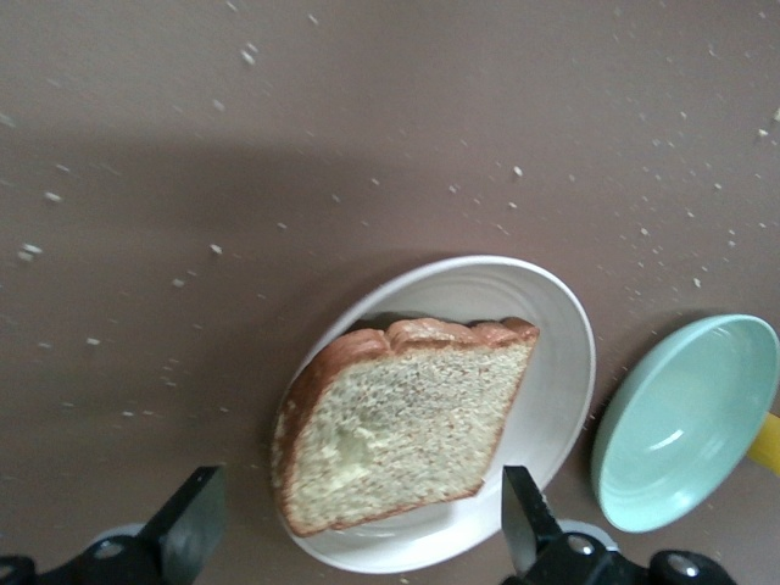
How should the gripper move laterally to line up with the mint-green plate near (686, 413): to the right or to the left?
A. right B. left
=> A. right
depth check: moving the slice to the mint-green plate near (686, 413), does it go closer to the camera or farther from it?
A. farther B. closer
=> A. farther
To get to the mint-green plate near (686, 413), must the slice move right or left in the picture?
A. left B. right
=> B. right
